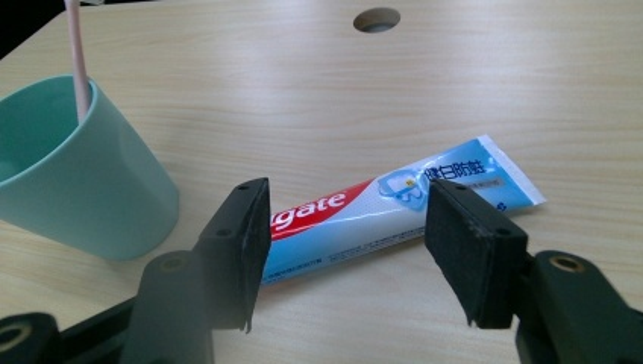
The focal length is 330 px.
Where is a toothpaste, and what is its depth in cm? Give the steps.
Location: (369, 216)
Edge pixels: (383, 174), (403, 239)
Size in the image = sqrt((403 - 383)**2 + (239 - 174)**2) = 68 px
Physical size ~ 4.0 cm
Depth = focal length * physical size / size in the image = 330 * 4.0 / 68 = 19.4 cm
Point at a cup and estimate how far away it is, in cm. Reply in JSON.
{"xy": [90, 193], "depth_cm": 17.2}
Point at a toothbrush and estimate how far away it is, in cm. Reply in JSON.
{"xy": [81, 82], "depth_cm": 18.2}
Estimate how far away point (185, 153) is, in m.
0.281
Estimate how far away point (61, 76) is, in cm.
19.5
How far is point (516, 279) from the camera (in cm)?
7.1
